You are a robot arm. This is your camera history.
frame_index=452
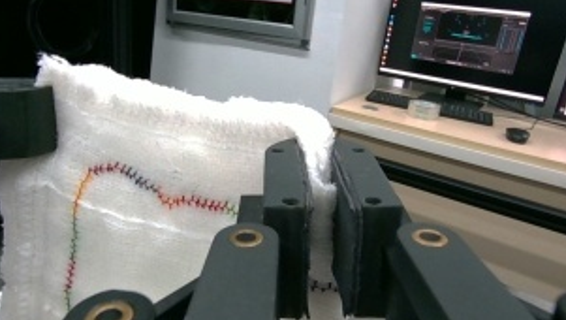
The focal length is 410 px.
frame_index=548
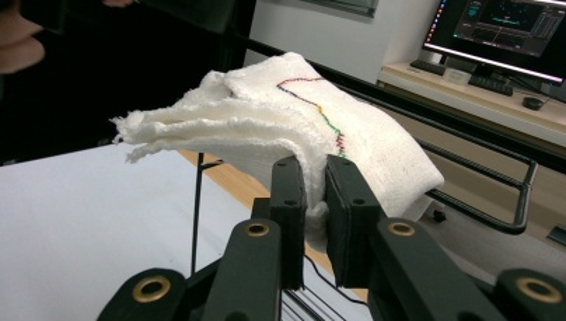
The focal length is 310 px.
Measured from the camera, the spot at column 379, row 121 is 12.3 cm away.
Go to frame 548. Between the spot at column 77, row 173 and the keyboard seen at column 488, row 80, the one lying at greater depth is the keyboard seen at column 488, row 80.
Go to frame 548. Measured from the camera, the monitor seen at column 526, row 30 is 127.2 cm away.
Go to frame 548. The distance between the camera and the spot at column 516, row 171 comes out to 111.0 cm.
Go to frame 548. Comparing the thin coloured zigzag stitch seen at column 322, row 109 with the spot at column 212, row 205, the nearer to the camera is the thin coloured zigzag stitch seen at column 322, row 109.
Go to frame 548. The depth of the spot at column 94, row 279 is 34.8 cm.
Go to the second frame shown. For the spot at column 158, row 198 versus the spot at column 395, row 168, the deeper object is the spot at column 158, row 198.
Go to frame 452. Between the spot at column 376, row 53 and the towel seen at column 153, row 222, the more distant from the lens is the spot at column 376, row 53.
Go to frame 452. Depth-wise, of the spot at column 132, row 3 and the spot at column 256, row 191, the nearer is the spot at column 256, row 191.
